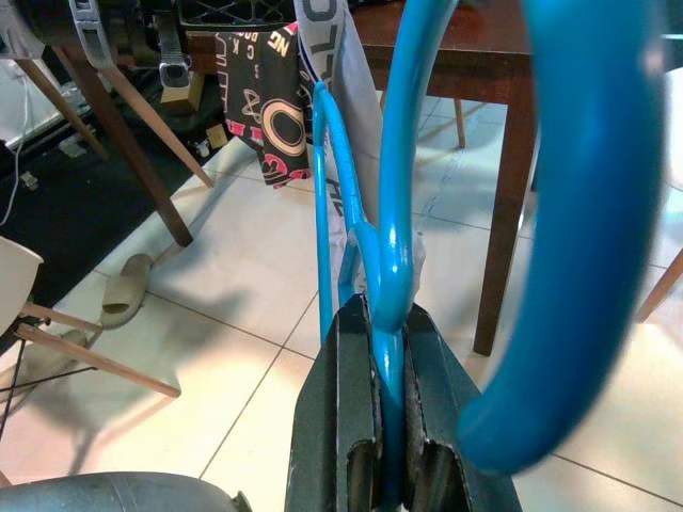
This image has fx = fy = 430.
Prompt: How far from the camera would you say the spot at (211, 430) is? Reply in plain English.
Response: About 91.3cm.

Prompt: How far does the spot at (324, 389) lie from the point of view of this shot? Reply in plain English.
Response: It's 7.1cm away.

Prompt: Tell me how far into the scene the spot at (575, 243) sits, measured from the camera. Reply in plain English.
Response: Somewhere near 4.3cm.

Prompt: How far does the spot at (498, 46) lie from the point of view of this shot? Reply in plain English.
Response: It's about 48.5cm away.

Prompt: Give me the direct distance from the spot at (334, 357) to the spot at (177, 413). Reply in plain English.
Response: It comes to 101.1cm.

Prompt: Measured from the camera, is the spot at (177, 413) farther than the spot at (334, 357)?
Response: Yes

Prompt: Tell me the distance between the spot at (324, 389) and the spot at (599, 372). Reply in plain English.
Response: Around 4.1cm, point to point.

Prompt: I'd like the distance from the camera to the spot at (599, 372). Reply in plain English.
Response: It's about 4.6cm away.

